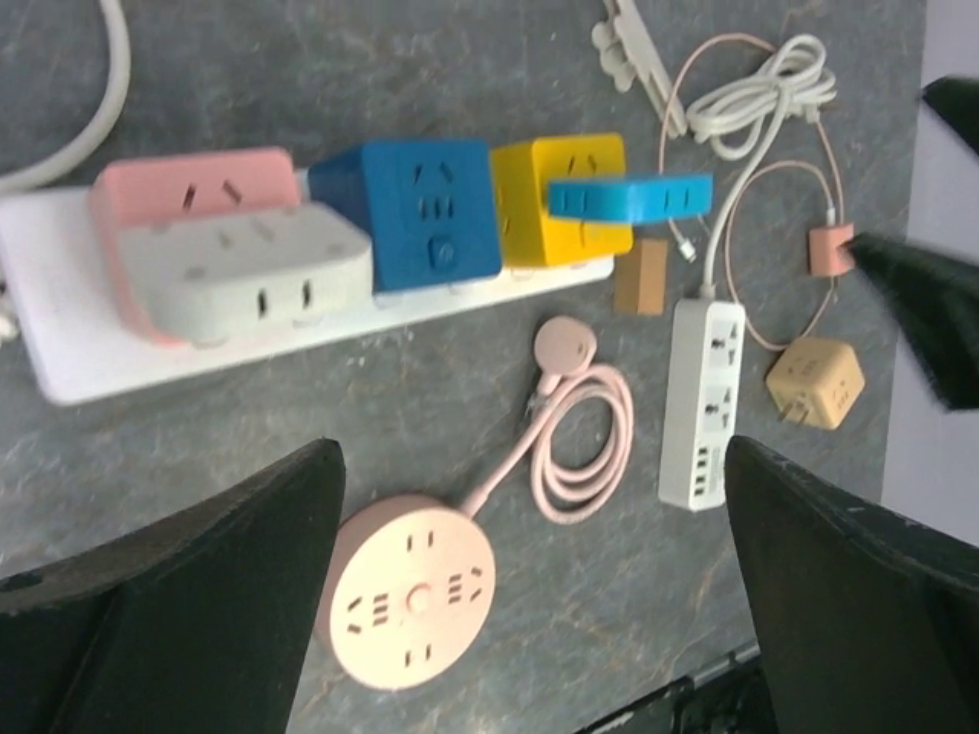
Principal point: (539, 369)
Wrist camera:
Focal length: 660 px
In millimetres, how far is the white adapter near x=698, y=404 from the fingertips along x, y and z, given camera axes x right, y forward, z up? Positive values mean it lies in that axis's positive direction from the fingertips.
(119, 339, -7)
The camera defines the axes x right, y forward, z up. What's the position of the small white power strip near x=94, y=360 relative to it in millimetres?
(-172, 252, 4)
